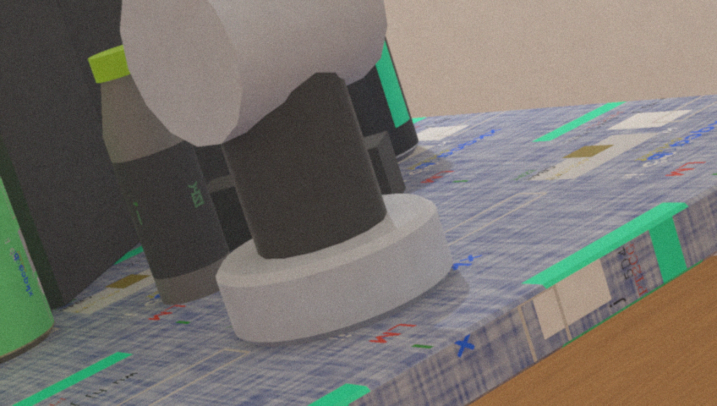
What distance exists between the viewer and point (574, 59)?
354.6cm

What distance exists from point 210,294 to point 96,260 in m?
0.14

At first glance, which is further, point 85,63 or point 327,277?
point 85,63

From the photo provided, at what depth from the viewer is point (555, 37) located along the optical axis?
354.9cm

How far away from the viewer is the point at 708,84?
342.7 cm

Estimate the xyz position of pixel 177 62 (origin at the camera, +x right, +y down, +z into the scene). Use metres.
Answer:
(-0.079, -0.062, 0.734)

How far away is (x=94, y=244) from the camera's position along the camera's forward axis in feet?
3.30

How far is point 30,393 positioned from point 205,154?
1.126 ft

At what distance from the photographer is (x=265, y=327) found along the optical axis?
74.8 centimetres

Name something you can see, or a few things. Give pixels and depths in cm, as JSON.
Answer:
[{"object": "bottle", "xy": [160, 188], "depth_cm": 86.9}]

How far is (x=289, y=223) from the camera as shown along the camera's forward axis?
750 millimetres

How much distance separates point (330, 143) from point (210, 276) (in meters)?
0.17

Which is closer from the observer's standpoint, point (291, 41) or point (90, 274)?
point (291, 41)

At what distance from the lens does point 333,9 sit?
737 mm

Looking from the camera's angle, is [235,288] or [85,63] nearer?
[235,288]

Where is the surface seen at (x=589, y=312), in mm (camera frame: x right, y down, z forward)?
(101, 48, 732)

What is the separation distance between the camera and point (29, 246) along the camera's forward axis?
3.117 ft

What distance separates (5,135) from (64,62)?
101 millimetres
